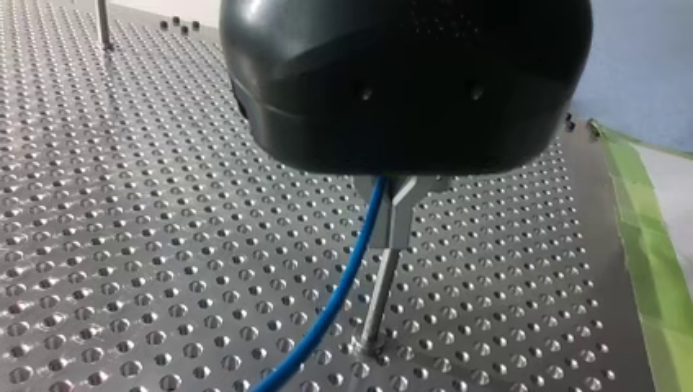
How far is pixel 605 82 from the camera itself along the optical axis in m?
0.735

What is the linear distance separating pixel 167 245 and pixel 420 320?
15.8cm

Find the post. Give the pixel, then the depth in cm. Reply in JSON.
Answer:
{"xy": [376, 301], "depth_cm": 24.5}

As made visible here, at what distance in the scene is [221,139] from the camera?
43.0cm

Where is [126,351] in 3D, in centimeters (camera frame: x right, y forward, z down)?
(-10.9, 24.0, 6.8)

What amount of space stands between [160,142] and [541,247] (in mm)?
309

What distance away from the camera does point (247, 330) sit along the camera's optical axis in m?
0.261

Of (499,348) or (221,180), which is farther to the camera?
(221,180)

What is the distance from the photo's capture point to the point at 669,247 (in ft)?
1.307

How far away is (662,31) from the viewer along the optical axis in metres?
0.725

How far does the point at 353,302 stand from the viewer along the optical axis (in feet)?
0.941

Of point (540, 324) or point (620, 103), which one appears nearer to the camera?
point (540, 324)

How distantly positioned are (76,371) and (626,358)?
0.946 ft

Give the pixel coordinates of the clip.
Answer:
(394, 214)

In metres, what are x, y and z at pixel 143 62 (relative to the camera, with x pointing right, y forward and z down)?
(-0.227, 0.542, -0.162)

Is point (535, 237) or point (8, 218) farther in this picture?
point (535, 237)

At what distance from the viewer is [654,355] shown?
0.292 metres

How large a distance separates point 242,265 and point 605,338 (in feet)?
0.725

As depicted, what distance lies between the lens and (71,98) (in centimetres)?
44.3
